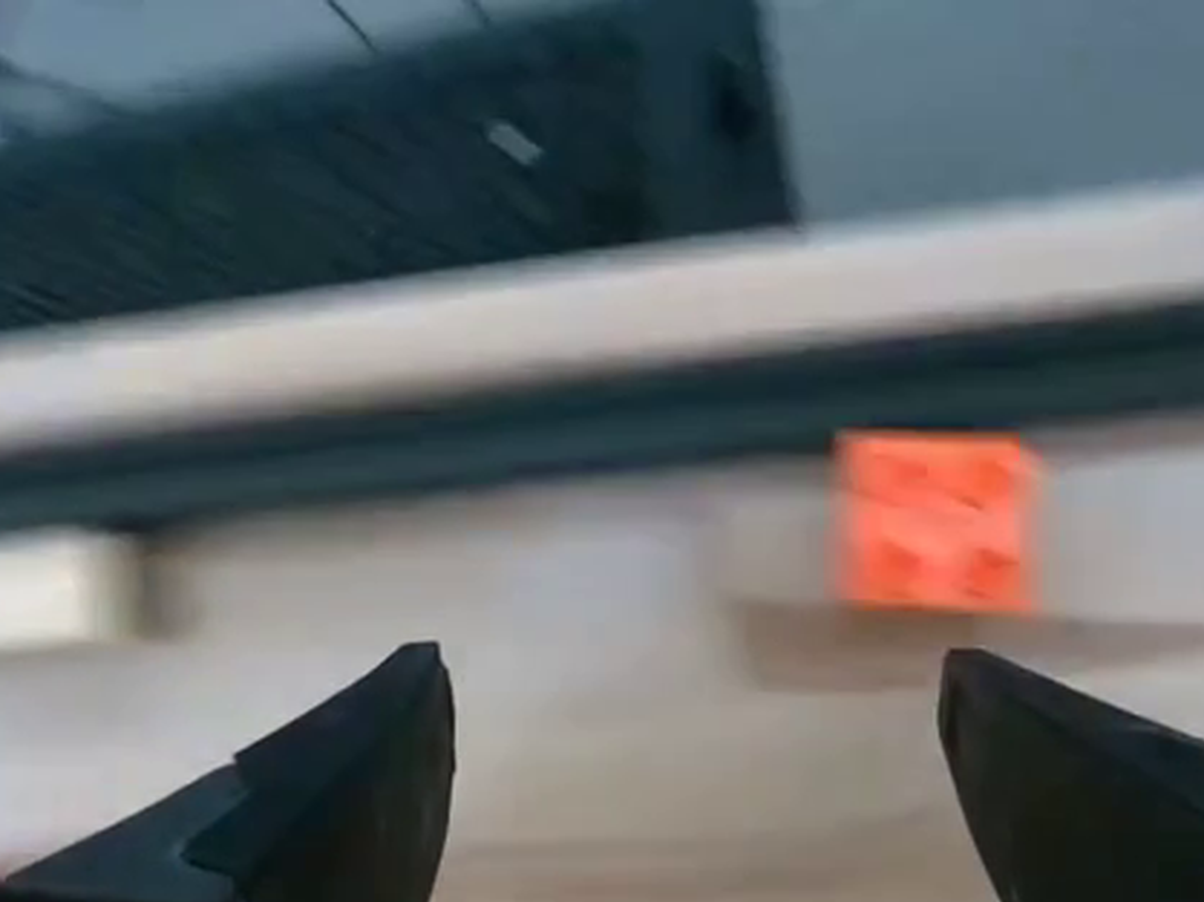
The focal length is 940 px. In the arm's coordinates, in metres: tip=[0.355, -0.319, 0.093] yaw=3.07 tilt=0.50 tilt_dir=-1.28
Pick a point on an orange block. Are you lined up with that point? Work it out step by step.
Orange block: at (937, 523)
Where the gripper would land: (755, 660)
Gap right in the image ≈ 0.035 m
Gap up in the image ≈ 0.027 m
Image right, in the arm's axes = (cos(yaw), sin(yaw)) = (cos(3.07), sin(3.07)) = (-0.997, 0.072)
Image up, in the arm's axes = (-sin(yaw), cos(yaw)) = (-0.072, -0.997)
Move = gap right × image right + gap up × image up = 0.035 × (-0.997, 0.072) + 0.027 × (-0.072, -0.997) = (-0.037, -0.024) m
Target = tip + move = (0.355, -0.319) + (-0.037, -0.024) = (0.318, -0.343) m
Distance to move = √((-0.037)² + (-0.024)²) = 0.044 m
Lined up (within 0.02 m)? 0.044 ≥ 0.02, so no
